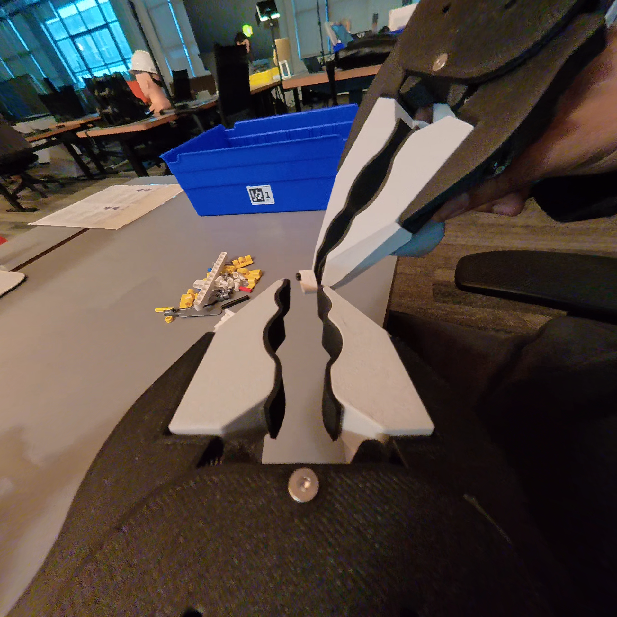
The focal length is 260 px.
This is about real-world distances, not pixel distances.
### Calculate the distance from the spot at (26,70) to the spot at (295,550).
8648 millimeters

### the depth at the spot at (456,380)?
243 millimeters

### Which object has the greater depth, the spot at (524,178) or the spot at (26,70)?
the spot at (26,70)

